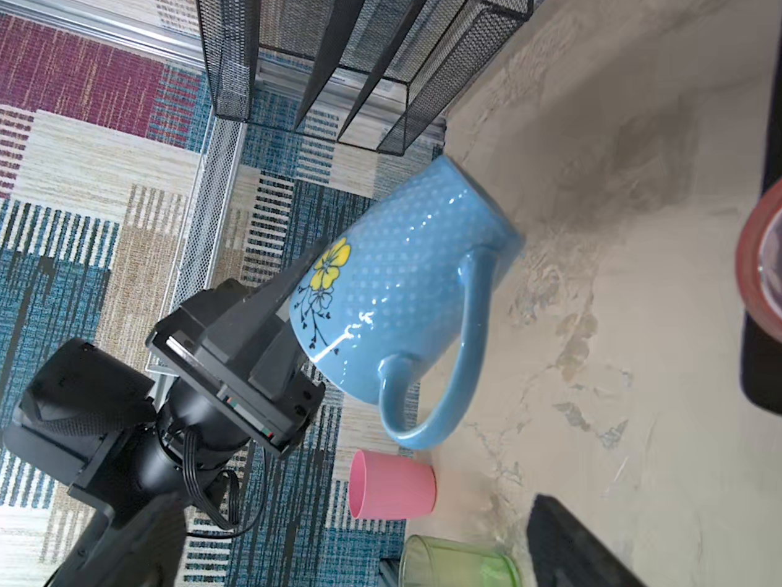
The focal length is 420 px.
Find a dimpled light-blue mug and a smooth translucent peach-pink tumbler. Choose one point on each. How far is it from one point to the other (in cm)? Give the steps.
Dimpled light-blue mug: pixel (396, 289), depth ≈ 15.4 cm
Smooth translucent peach-pink tumbler: pixel (392, 482), depth ≈ 54.0 cm
Gap across the image ≈ 23.9 cm
Depth gap = 54.0 - 15.4 = 38.6 cm
Distance = √(gap across the image² + depth gap²) = √(23.9² + 38.6²) = 45.4 cm
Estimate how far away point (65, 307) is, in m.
0.625
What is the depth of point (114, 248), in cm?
65.4
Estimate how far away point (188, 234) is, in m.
0.651
